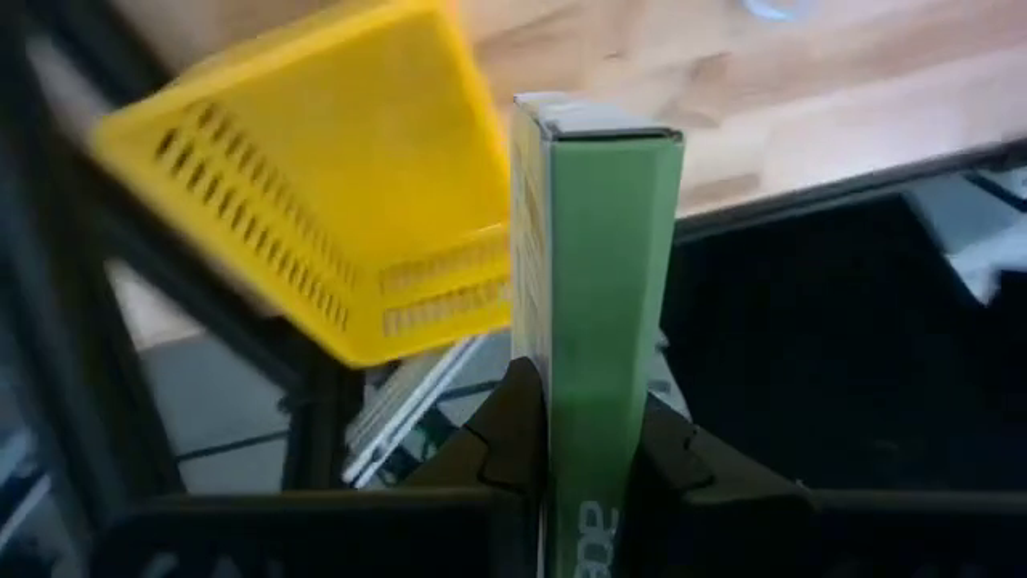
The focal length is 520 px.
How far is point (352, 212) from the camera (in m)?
0.270
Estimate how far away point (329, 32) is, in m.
0.162
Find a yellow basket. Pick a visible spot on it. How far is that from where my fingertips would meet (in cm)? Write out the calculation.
Where the fingertips would meet: at (566, 385), depth ≈ 11.0 cm
Yellow basket: at (312, 154), depth ≈ 23.9 cm
Forward = object depth - fingertip depth = 23.9 - 11.0 = 12.9 cm
Right of the fingertips ≈ -10.5 cm
Down from the fingertips ≈ -8.3 cm
Distance = sqrt(forward^2 + right^2 + down^2) = sqrt(12.9^2 + (-10.5)^2 + (-8.3)^2) = 18.6 cm
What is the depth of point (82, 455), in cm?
13.8
